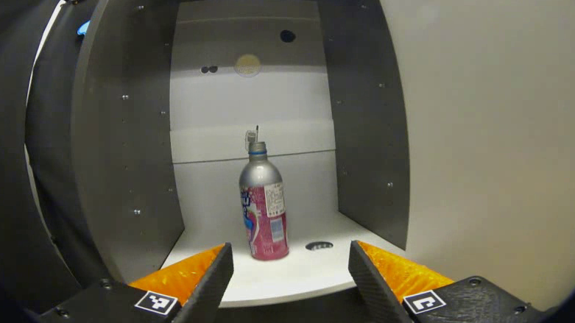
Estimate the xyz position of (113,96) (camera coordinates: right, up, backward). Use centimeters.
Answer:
(-20.3, 7.9, -20.8)

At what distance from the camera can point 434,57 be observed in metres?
0.18

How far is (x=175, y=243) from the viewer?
375mm

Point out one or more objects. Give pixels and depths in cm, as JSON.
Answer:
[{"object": "open cabinet", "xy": [121, 156], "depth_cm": 23.3}, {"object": "white shelf", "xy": [284, 277], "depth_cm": 26.5}]

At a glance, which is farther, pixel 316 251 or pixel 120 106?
pixel 316 251

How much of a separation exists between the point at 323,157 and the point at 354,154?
10.0 cm

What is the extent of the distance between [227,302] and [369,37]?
437mm

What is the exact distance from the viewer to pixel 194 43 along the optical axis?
1.377 ft

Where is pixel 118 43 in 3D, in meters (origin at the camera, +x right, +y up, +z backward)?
(-0.211, 0.157, -0.198)

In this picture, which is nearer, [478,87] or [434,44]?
[478,87]

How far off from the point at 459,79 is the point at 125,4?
39.7 centimetres

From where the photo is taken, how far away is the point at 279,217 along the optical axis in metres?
0.32

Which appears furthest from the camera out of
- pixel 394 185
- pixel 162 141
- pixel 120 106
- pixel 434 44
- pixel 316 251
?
pixel 162 141

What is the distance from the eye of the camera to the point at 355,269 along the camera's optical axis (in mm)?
131

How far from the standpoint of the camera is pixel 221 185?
451 millimetres

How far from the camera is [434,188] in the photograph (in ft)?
0.70

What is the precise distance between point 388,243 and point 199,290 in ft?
0.97

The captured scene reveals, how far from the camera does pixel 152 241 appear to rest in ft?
0.92
